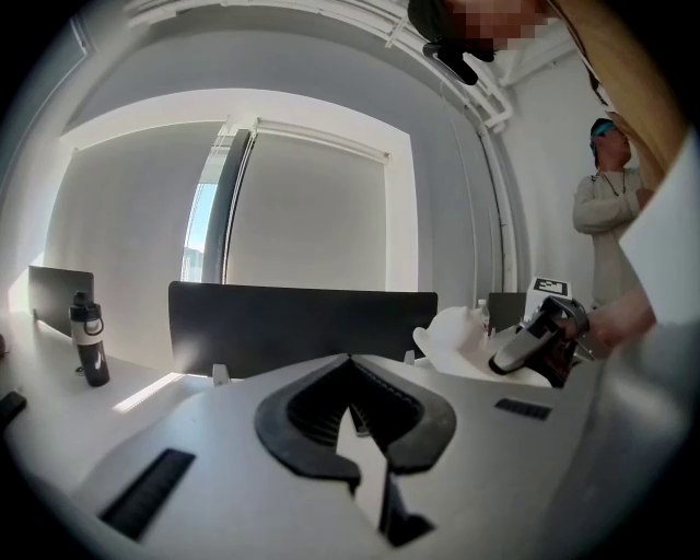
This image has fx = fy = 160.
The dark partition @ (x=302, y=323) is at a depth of 388 mm.
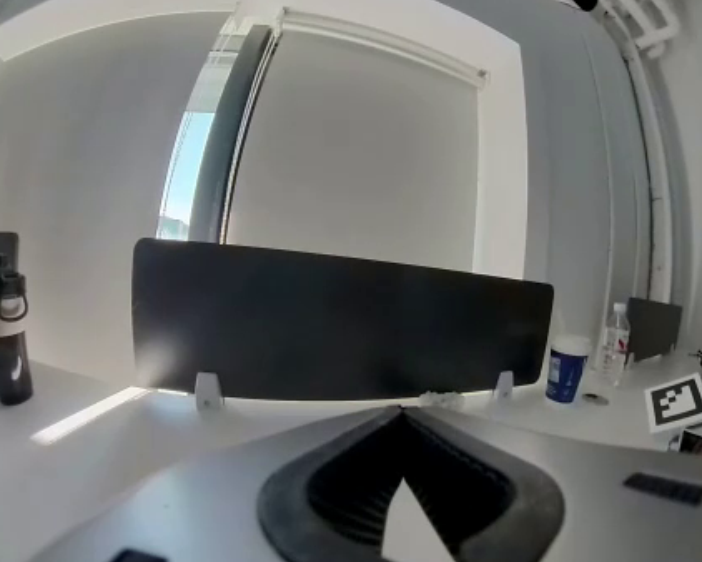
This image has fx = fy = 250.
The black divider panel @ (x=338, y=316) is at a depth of 389 mm.
